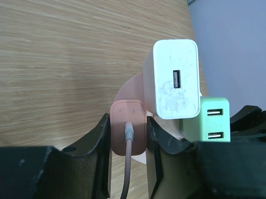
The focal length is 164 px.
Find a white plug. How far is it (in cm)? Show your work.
Pixel: (175, 79)
Endpoints: (169, 39), (172, 118)
Apparent size = sqrt((172 - 169)^2 + (118 - 39)^2) = 79 px
Real size ≈ 5.2 cm
Distance from the camera = focal length * real size / apparent size = 164 * 5.2 / 79 = 10.8 cm
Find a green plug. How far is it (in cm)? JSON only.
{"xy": [206, 120], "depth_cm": 12.0}
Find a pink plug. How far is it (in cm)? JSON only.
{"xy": [125, 114], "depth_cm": 12.8}
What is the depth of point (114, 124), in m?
0.13
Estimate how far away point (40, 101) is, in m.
0.21
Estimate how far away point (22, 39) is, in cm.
20.7
